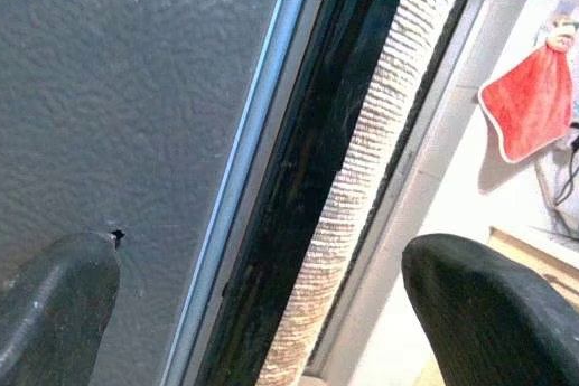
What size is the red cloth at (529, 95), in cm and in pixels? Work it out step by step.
True span ~ 19.0 cm
Edge pixels: (513, 68), (556, 140)
Apparent span = sqrt((556 - 513)**2 + (140 - 68)**2) = 84 px
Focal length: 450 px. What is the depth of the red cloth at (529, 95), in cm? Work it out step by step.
Depth = focal length * true span / apparent span = 450 * 19.0 / 84 = 101.8 cm
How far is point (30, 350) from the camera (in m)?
0.061
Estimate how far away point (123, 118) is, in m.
0.099
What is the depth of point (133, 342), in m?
0.122
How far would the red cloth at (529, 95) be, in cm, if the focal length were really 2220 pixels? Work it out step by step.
Depth = focal length * true span / apparent span = 2220 * 19.0 / 84 = 502.1 cm
